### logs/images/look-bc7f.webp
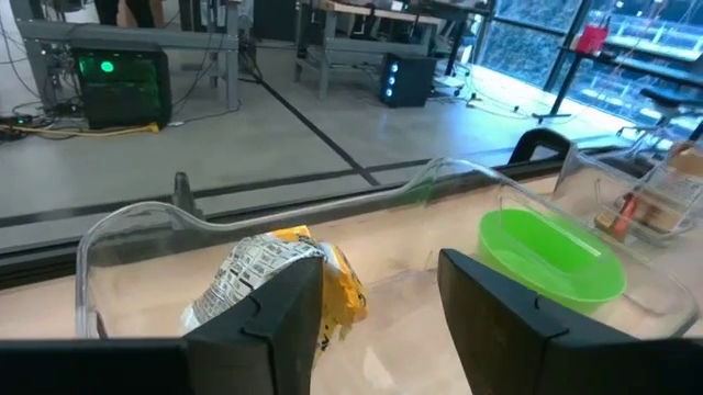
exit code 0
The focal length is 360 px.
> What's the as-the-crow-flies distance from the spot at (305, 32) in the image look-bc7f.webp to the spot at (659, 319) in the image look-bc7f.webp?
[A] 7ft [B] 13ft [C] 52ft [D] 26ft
[B]
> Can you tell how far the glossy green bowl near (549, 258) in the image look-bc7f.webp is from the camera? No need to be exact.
1ft
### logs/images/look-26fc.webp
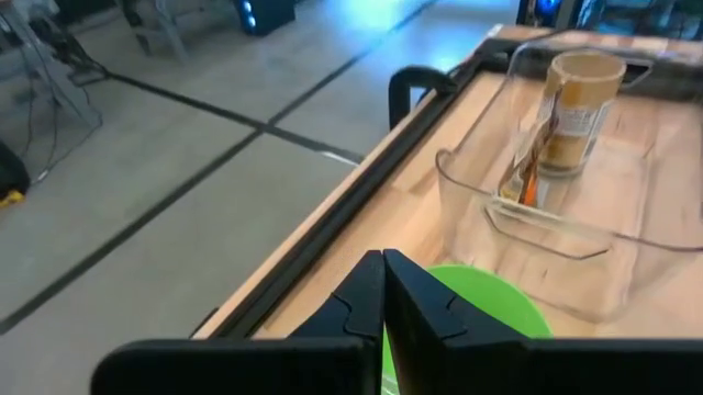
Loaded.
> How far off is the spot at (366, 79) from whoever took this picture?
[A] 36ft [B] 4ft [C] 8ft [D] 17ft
[C]
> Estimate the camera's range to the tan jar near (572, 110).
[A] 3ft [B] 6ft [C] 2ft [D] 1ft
[D]
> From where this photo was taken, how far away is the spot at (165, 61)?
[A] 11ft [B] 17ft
[A]
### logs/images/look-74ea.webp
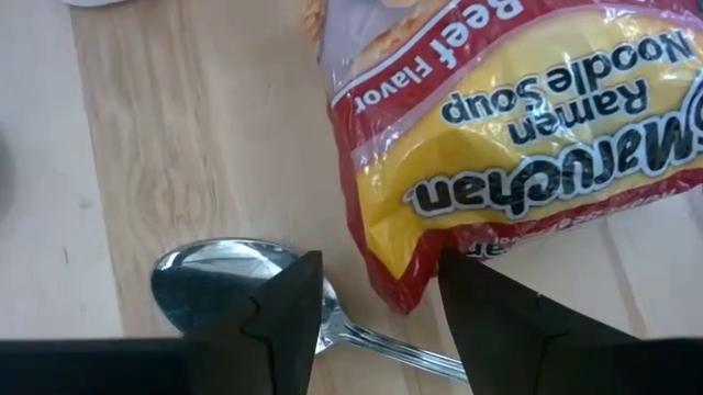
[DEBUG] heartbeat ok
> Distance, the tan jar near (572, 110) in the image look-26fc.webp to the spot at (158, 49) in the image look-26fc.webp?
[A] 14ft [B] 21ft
[A]
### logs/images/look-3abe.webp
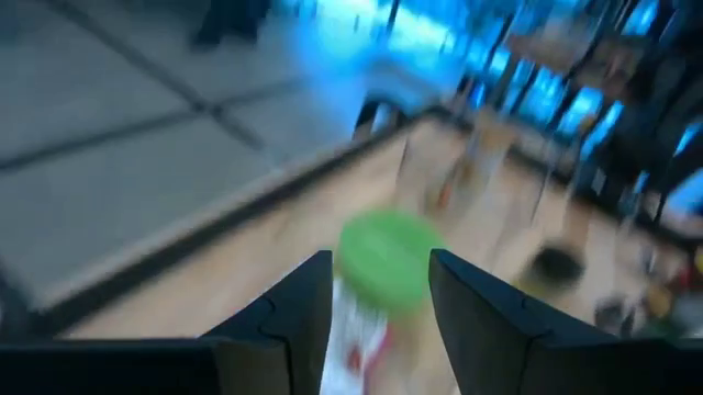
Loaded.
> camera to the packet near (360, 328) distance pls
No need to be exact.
1ft
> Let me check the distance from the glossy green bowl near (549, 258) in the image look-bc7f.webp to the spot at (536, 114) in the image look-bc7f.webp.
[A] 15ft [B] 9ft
[A]
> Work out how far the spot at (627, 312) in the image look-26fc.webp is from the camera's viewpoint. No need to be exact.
1ft
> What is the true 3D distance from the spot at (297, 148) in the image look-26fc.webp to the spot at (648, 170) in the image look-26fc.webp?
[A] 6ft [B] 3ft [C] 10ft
[A]
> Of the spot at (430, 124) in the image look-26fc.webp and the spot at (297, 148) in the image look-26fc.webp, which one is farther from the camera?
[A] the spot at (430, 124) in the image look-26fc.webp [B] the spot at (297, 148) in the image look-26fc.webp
[B]
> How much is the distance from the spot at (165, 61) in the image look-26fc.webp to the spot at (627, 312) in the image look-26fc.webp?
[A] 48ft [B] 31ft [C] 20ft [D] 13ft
[D]
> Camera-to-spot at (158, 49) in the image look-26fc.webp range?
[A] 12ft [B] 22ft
[A]
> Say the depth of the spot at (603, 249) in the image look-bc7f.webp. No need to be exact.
1ft
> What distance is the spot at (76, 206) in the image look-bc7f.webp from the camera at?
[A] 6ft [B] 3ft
[A]
